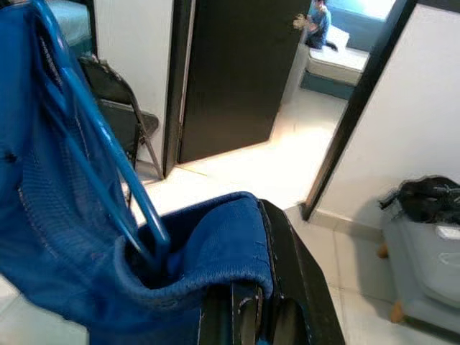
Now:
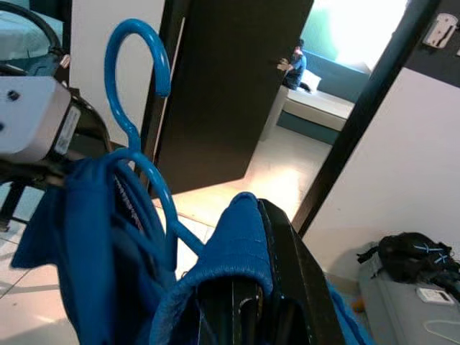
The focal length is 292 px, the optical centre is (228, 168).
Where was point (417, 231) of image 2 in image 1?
[440, 173]
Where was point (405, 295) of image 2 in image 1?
[424, 233]
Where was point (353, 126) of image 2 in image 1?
[368, 78]
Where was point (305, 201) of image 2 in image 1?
[326, 155]
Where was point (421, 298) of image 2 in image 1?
[440, 235]
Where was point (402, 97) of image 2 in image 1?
[415, 38]
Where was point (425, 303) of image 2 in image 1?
[443, 240]
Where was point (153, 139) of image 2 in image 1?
[177, 108]
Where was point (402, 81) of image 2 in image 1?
[415, 21]
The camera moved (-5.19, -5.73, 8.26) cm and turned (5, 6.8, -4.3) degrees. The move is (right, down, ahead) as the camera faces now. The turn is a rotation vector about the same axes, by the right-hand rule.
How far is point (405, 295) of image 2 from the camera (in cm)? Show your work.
Same point in image 1: (424, 233)
Lens distortion: small
With the camera's turn undone = (424, 233) rotated by (-5, -6.8, 4.3) degrees = (375, 268)
Shift in x = 375 - 405 = -30 px
Pixels from centre = 375 - 228 = 147 px
Depth = (focal length · move right - pixels from centre · move ahead) / shift = (292 · (-5.19) - 147 · 8.26) / (-30) = (-1515.48 - 1214.22) / (-30) = -2729.7 / (-30) = 91.0 cm
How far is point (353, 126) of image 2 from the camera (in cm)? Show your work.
Same point in image 1: (368, 78)
Lens distortion: small
With the camera's turn undone = (368, 78) rotated by (-5, -6.8, 4.3) degrees = (330, 118)
Shift in x = 330 - 353 = -23 px
Pixels from centre = 330 - 228 = 102 px
Depth = (focal length · move right - pixels from centre · move ahead) / shift = (292 · (-5.19) - 102 · 8.26) / (-23) = (-1515.48 - 842.52) / (-23) = -2358 / (-23) = 102.5 cm
